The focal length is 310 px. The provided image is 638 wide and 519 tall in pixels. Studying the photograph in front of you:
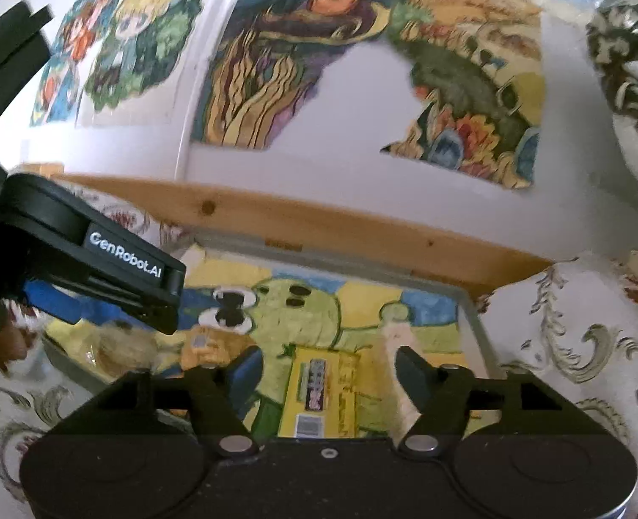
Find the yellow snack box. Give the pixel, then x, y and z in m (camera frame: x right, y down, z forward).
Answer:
[322,391], at (0.002, 0.090, 0.205)

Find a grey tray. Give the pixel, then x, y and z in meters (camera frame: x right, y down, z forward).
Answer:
(474, 319), at (0.156, 0.059, 0.287)

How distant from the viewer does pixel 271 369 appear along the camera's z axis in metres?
0.24

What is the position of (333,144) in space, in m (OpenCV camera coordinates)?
(0.020, -0.161, 0.425)

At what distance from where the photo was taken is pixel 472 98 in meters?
0.38

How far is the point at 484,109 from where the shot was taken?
384mm

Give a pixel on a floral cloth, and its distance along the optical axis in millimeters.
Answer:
(580, 344), 195 millimeters

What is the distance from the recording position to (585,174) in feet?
1.22

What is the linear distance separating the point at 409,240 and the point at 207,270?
0.802ft

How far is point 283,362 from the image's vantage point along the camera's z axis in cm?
24.6

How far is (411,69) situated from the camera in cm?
38.8

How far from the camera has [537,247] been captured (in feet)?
1.34

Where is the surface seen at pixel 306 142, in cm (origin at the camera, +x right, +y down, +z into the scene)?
(-1.8, -16.5, 42.9)

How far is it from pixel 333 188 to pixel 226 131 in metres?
0.18

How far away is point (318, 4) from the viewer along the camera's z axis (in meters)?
0.38

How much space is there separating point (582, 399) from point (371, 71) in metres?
0.46

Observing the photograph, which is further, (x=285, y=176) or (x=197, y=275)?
(x=285, y=176)

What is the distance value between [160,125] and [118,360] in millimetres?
412

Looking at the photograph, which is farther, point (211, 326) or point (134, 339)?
point (211, 326)

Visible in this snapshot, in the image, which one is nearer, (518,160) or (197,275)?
(197,275)
